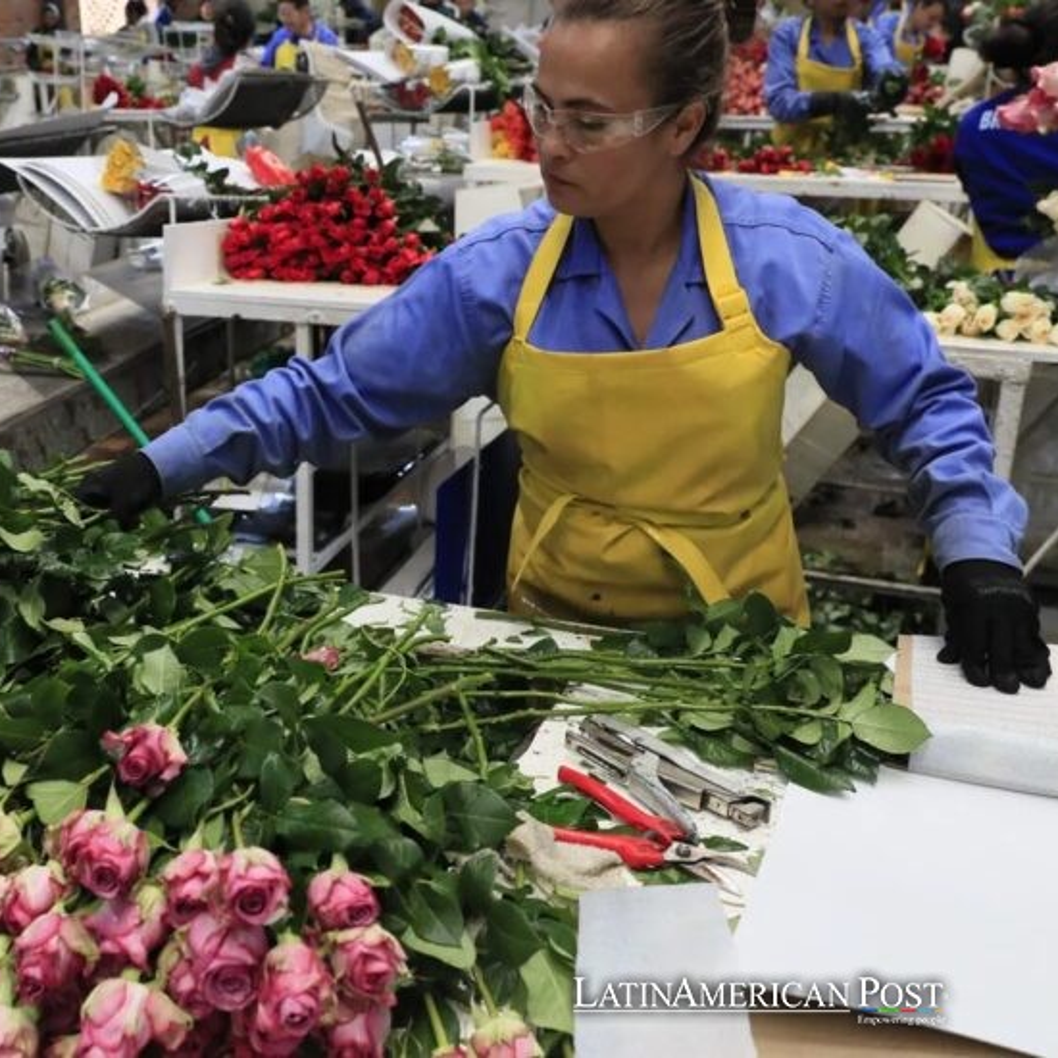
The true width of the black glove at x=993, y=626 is twelve centimetres.
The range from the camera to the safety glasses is one hundred sixty-two centimetres.
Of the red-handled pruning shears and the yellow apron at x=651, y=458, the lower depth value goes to the red-handled pruning shears.
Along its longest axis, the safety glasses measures fourteen centimetres.
